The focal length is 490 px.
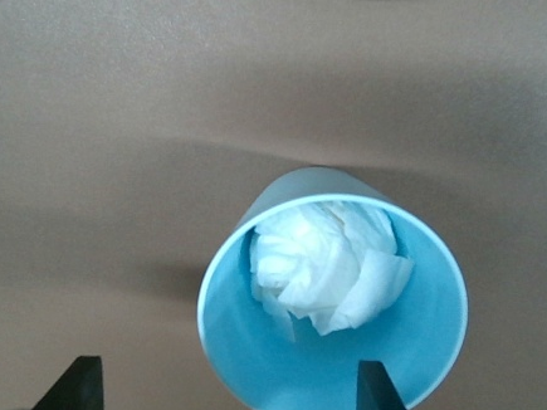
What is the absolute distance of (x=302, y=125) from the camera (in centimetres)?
20.7

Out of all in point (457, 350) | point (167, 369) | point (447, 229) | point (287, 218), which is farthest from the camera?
point (167, 369)

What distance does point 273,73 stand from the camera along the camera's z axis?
0.201m

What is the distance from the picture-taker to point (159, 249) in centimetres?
22.4

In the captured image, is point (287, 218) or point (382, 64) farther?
point (382, 64)

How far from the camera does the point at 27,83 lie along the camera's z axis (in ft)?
0.670

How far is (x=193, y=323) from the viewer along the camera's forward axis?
0.235m

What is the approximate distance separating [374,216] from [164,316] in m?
0.118

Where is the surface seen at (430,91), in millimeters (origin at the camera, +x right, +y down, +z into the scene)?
(65, -47, 202)

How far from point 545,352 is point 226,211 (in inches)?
6.57

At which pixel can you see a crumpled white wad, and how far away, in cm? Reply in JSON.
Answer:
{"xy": [330, 264], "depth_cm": 17.1}

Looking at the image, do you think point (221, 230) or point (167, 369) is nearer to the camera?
point (221, 230)

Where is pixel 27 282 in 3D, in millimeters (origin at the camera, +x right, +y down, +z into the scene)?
(-119, 37, 231)

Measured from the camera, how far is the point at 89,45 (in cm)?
19.9

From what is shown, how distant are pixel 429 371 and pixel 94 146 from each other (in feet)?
0.524

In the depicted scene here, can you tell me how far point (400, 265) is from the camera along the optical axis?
171 millimetres

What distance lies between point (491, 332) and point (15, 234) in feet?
0.752

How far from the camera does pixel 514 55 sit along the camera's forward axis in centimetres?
19.8
